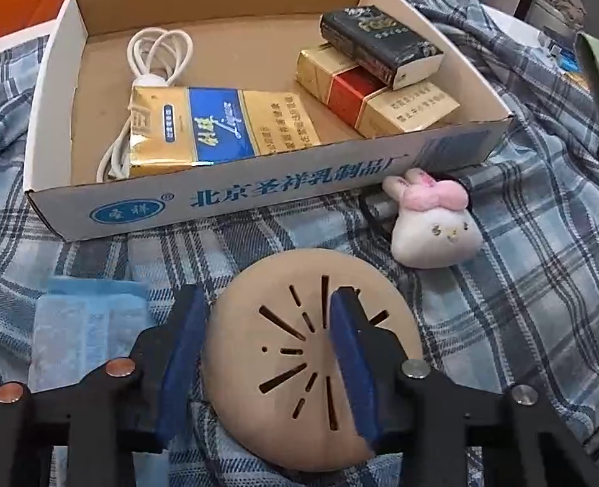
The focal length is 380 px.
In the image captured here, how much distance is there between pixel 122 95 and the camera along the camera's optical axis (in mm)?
196

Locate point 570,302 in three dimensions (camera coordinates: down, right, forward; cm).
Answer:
(3.6, 14.7, 16.7)

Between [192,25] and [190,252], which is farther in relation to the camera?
[192,25]

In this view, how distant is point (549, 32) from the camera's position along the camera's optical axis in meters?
0.350

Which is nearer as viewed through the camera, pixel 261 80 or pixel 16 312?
pixel 16 312

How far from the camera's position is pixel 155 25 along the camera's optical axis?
9.23 inches

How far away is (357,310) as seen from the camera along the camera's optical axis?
4.28 inches

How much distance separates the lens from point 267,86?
8.61 inches

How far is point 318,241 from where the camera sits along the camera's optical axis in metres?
0.163

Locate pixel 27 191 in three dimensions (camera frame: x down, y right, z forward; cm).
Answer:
(-1.6, -10.0, 11.4)

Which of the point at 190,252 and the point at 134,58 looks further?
the point at 134,58

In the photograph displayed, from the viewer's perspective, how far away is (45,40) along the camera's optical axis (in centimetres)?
21.7

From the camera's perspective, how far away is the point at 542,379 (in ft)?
0.483

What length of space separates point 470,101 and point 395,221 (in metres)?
0.103

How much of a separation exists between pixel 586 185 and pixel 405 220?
180 millimetres

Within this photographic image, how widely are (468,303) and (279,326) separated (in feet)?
0.305

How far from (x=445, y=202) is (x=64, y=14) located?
0.243 metres

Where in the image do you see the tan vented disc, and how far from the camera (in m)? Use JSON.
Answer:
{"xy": [315, 367], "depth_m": 0.123}
